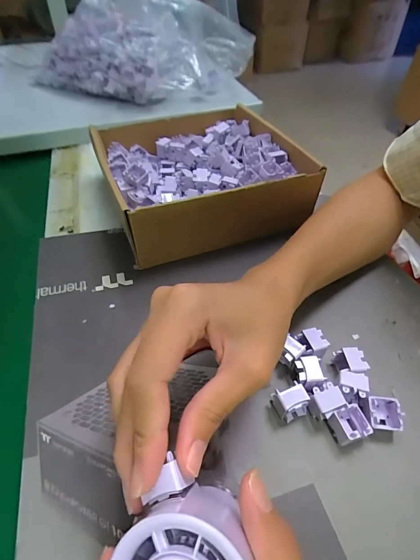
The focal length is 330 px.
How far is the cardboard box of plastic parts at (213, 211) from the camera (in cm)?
39.0
